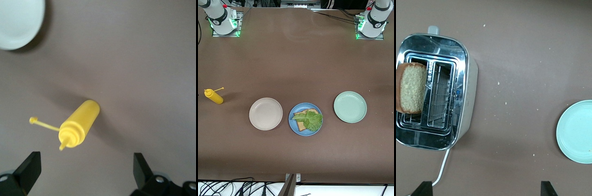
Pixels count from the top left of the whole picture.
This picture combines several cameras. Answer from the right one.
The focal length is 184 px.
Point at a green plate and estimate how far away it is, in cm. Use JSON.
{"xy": [588, 131], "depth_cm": 57.5}
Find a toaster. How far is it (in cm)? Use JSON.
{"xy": [464, 100], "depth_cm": 39.9}
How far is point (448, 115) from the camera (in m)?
0.40
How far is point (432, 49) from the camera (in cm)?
38.0
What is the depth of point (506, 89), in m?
0.57
